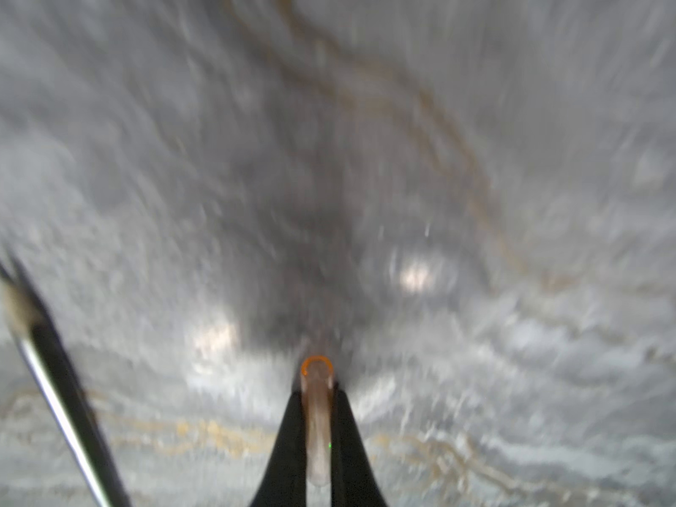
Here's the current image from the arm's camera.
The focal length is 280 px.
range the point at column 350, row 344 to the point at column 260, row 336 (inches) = 1.0
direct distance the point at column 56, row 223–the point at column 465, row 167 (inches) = 3.6
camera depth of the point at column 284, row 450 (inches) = 2.7
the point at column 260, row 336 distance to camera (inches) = 3.0
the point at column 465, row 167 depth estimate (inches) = 2.5
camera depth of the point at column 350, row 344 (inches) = 3.2
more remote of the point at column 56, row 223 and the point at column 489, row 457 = point at column 489, row 457
